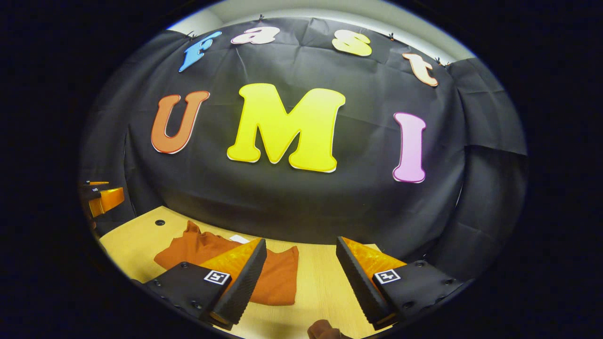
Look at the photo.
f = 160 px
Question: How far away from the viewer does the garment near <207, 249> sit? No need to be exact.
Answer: 38 centimetres, roughly.

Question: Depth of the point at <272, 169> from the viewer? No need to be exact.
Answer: It's about 46 centimetres away.

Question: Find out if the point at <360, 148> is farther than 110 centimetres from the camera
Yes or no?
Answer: no

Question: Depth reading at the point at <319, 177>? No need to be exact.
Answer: It's roughly 47 centimetres from the lens.

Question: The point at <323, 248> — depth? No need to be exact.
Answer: Approximately 55 centimetres.

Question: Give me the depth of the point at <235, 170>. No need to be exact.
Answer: Looks like 46 centimetres.

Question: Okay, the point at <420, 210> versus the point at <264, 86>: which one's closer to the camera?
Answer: Going with the point at <264, 86>.

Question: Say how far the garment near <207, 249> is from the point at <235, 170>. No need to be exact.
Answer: They're about 34 centimetres apart.

